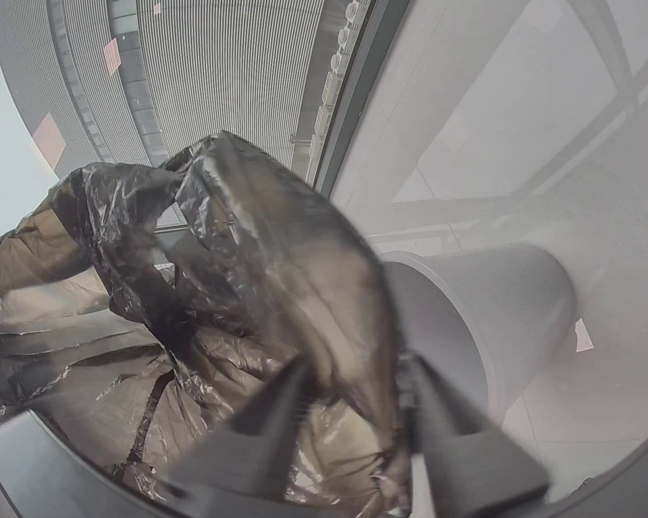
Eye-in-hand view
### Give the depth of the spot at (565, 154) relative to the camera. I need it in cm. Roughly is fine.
I'd estimate 18 centimetres.

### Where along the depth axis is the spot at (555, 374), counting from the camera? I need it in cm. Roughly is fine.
23 centimetres, roughly.

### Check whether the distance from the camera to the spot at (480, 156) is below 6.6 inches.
No

